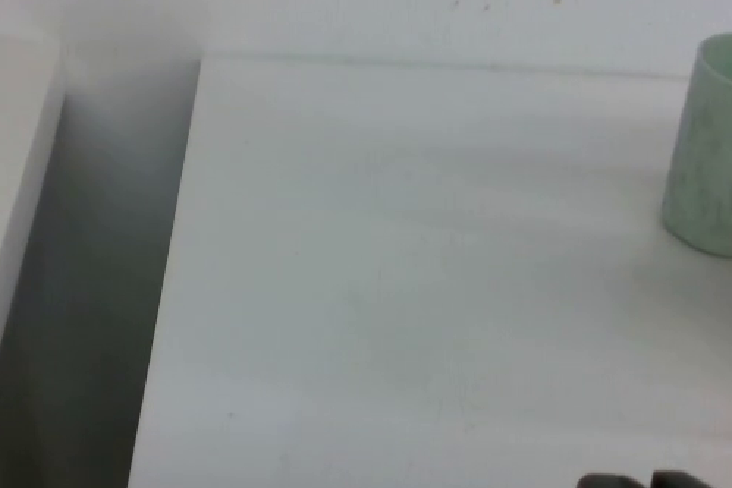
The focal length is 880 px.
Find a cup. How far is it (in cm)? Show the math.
Position in the image: (716, 204)
Edge pixels: (715, 35), (715, 254)
Apparent span = 254 − 35 = 219 px
True span ≈ 10.3 cm
Depth = focal length × true span / apparent span = 880 × 10.3 / 219 = 41.4 cm
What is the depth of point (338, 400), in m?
0.340
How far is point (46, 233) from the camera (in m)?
0.661
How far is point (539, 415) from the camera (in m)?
0.342
